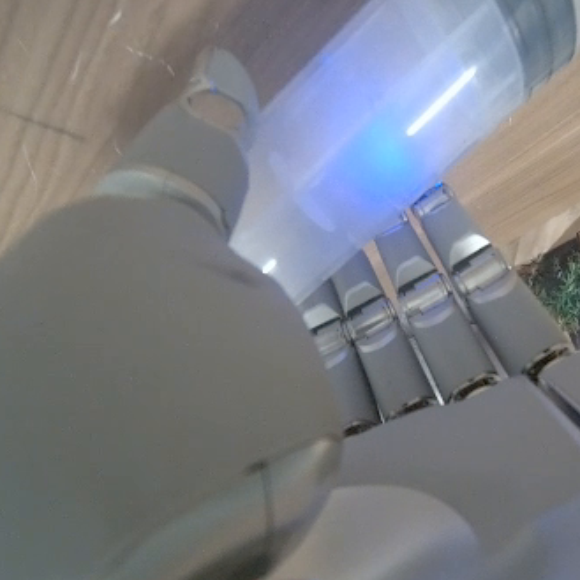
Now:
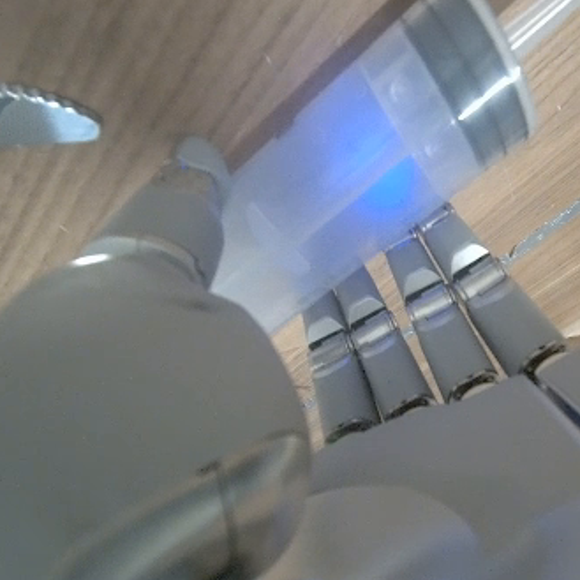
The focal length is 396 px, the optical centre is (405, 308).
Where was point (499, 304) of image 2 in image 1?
moved
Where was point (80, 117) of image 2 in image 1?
out of view
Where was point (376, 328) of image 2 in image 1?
moved
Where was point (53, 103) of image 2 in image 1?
out of view
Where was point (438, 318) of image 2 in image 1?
moved
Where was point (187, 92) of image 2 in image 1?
out of view
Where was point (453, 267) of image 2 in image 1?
moved
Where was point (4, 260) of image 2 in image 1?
out of view
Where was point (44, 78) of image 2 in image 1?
out of view
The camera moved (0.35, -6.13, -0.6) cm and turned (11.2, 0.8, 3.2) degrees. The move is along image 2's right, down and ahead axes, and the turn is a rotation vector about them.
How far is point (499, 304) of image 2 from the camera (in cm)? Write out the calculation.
Same point in image 1: it moved, so can't triangulate
Depth by eye: about 10.4 cm
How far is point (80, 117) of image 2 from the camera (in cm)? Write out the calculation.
Same point in image 1: out of view, so can't triangulate
Depth by eye: about 10.9 cm
